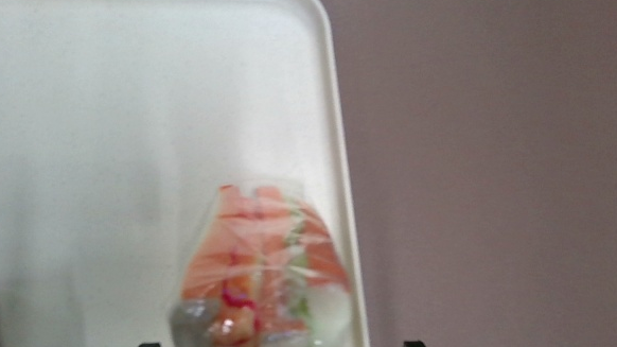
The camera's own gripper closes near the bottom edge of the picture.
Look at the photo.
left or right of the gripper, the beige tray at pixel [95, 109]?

left

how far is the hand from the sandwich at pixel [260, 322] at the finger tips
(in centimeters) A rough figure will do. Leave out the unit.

3

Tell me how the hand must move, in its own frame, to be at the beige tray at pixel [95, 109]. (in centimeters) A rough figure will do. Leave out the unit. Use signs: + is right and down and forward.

-10, -9, 6

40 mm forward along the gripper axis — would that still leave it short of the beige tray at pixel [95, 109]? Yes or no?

Yes.

